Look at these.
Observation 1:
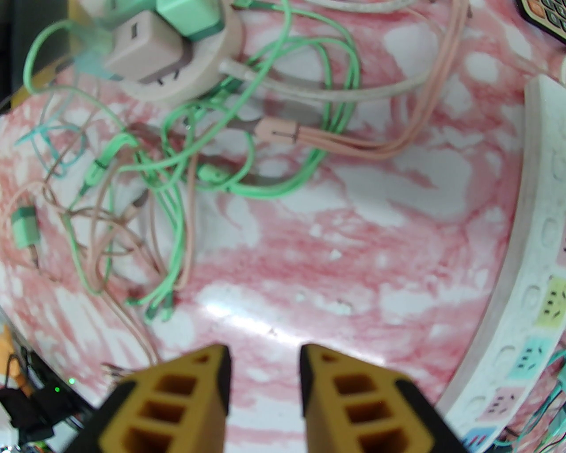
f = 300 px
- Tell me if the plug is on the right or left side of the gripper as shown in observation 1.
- Left.
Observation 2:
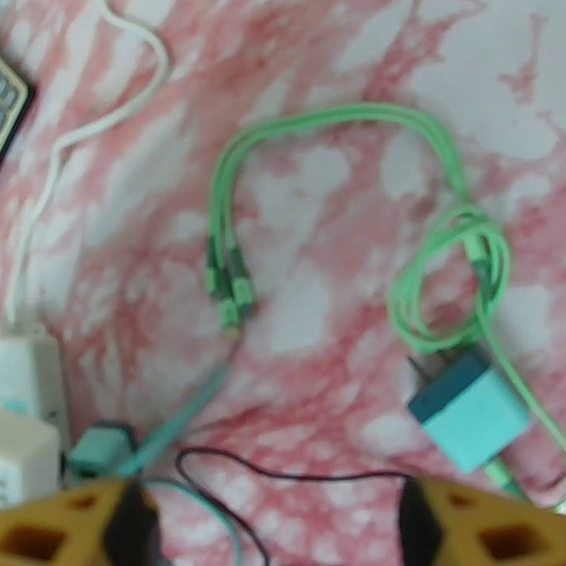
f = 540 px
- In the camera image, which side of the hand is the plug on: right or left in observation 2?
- Right.
